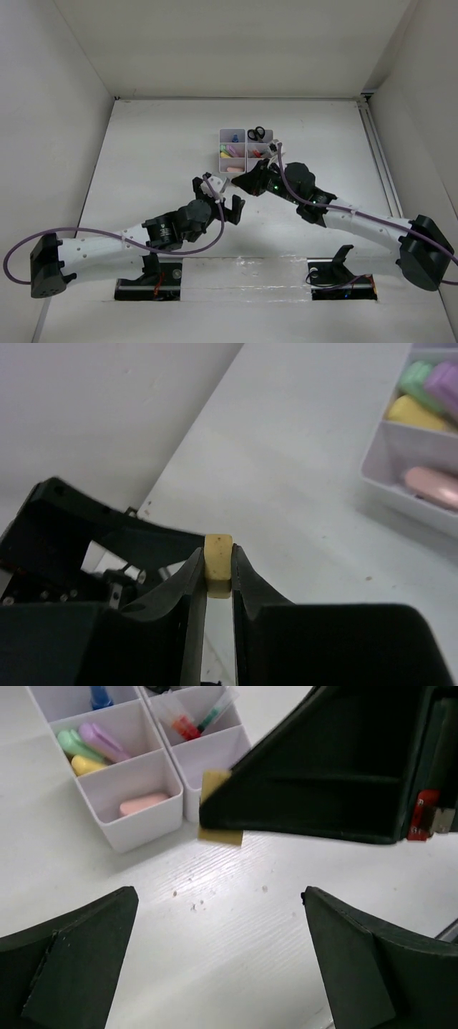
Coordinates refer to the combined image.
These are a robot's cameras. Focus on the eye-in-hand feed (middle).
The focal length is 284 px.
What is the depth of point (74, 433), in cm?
59.5
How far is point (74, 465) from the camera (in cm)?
62.3
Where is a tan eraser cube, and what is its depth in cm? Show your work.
Location: (218, 560)
Opposite edges: (216, 598), (218, 534)
Apparent size = sqrt((218 - 216)^2 + (598 - 534)^2) = 64 px
Real size ≈ 3.0 cm
Distance = focal length * real size / apparent size = 284 * 3.0 / 64 = 13.3 cm
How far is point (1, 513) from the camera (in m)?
0.597
